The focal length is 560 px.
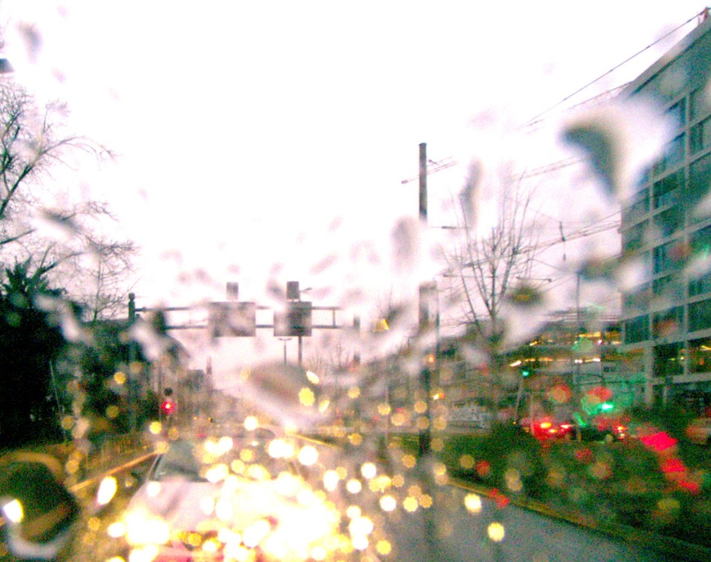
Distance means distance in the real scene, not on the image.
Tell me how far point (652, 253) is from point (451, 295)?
55.9 metres

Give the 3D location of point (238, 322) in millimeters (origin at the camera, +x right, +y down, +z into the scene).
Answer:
(-5891, 1907, 27680)

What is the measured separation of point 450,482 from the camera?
39.7ft

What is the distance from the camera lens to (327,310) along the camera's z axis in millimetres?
28461

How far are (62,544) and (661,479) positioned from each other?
12.3 meters

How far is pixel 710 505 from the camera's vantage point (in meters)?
9.83

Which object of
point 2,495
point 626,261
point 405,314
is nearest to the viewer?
point 2,495

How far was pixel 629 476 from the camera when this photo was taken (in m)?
13.6

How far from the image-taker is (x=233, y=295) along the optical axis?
27.8 meters

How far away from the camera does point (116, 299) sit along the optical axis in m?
28.2

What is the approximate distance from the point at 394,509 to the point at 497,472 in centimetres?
445

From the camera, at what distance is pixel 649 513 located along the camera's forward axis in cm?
891

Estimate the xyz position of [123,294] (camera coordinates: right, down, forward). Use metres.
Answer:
(-12.07, 0.42, 28.24)

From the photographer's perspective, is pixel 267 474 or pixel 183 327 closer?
pixel 267 474

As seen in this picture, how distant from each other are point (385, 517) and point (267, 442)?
10.4 ft

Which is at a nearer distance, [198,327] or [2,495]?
[2,495]

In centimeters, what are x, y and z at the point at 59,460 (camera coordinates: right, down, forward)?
(-739, 427, 1246)

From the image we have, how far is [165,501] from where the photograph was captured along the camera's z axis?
458 cm

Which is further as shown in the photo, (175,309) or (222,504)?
(175,309)

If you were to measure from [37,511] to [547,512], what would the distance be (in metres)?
8.36

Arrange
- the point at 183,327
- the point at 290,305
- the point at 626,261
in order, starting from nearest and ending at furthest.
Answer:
the point at 183,327, the point at 290,305, the point at 626,261

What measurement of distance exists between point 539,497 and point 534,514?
4.79 feet

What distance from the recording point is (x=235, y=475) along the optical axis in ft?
19.8
